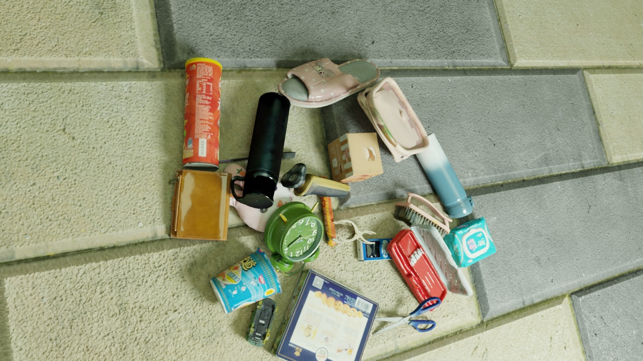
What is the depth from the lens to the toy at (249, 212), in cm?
92.7
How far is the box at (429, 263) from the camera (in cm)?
102.6
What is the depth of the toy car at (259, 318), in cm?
88.9
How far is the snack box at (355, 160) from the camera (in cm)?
101.8
